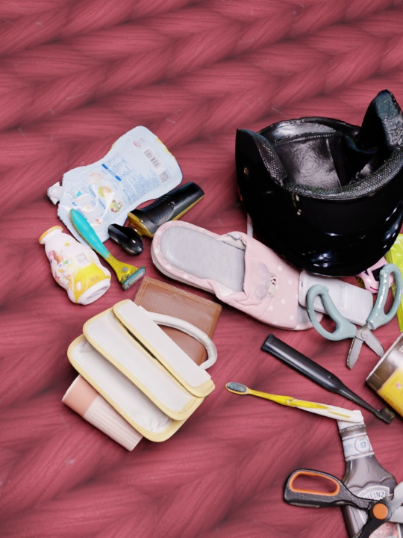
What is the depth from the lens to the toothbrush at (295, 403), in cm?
92.4
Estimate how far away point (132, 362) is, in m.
0.816
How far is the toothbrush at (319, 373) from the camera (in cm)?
96.5
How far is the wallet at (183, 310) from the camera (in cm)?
93.7
